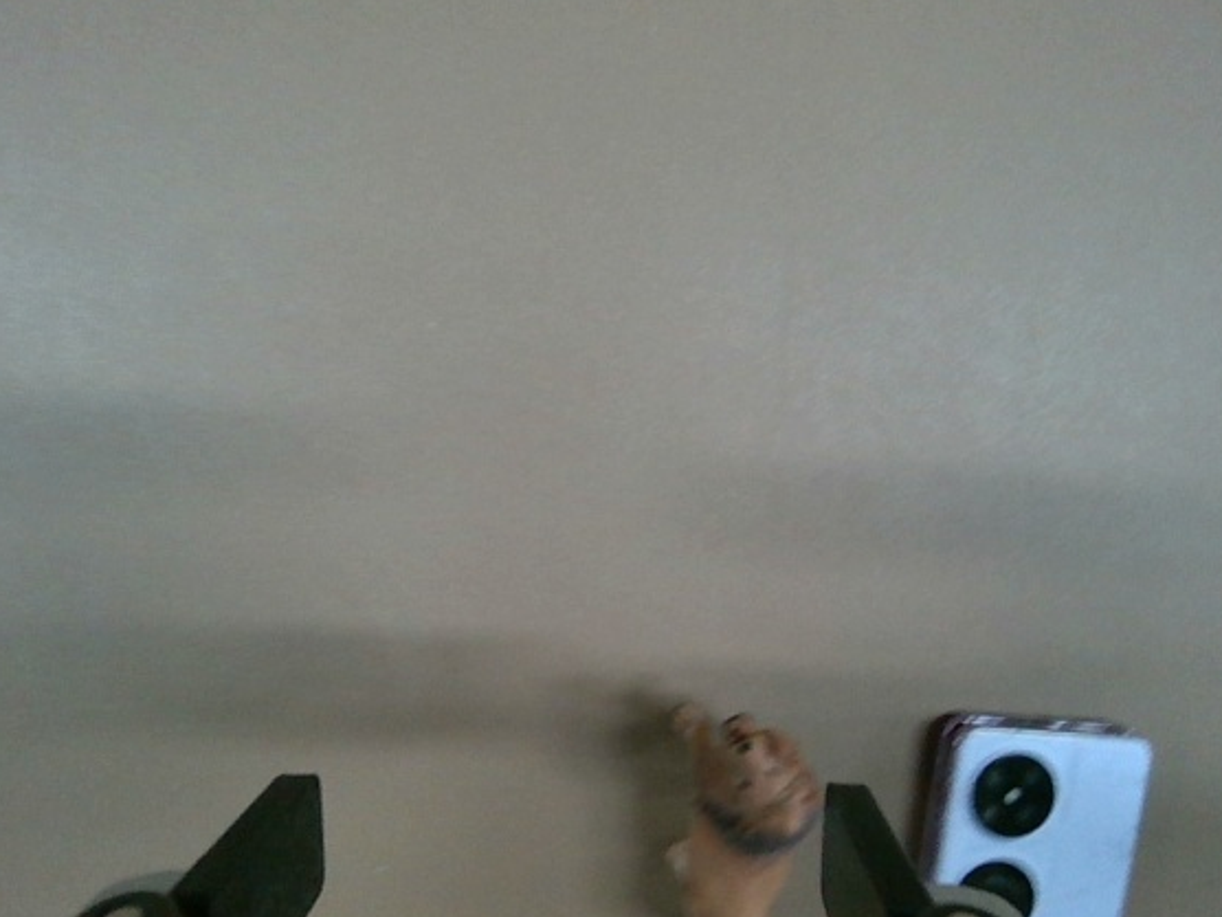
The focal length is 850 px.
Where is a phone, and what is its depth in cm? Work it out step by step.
Location: (1029, 825)
Edge pixels: (925, 812), (1135, 847)
Size in the image = sqrt((1135 - 925)^2 + (847 - 812)^2) = 213 px
True size ≈ 7.8 cm
Distance from the camera = focal length * true size / size in the image = 850 * 7.8 / 213 = 31.1 cm
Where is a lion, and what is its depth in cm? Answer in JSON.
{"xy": [741, 867], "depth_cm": 24.4}
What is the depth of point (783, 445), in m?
0.282
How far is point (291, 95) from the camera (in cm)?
25.3
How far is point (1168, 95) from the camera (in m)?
0.279
